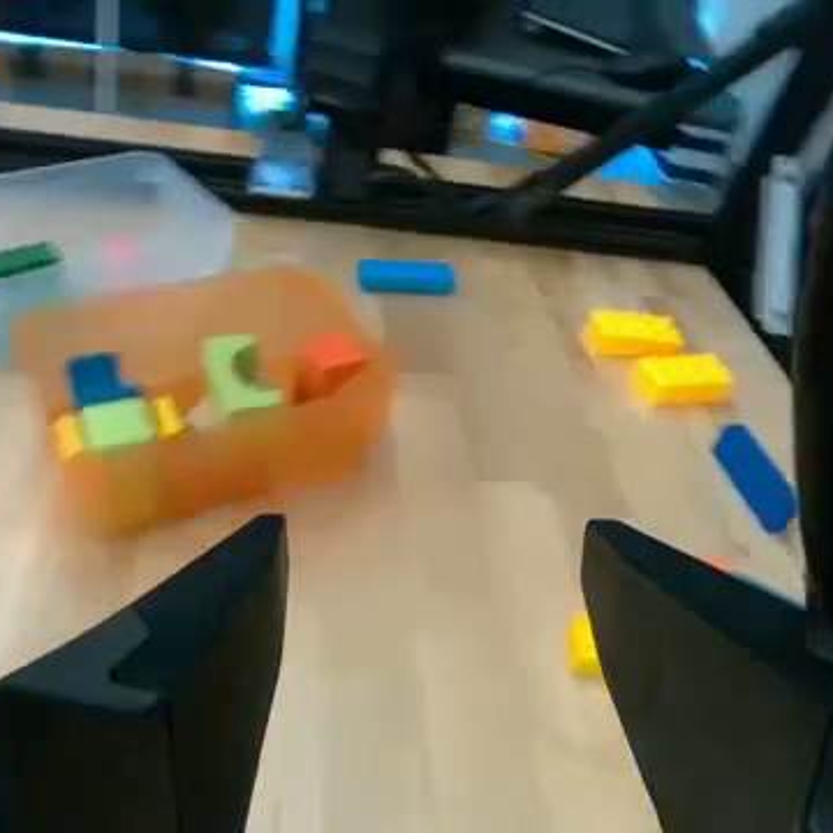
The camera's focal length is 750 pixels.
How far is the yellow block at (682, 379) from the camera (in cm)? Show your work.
Physical span ≈ 7.1 cm
Edge pixels: (632, 379), (732, 379)
Span in pixels = 732 − 632 = 100 px
Distance from the camera = focal length × physical span ÷ span in pixels = 750 × 7.1 ÷ 100 = 53.2 cm
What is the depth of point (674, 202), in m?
0.77
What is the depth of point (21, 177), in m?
0.52
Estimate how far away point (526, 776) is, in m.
0.32
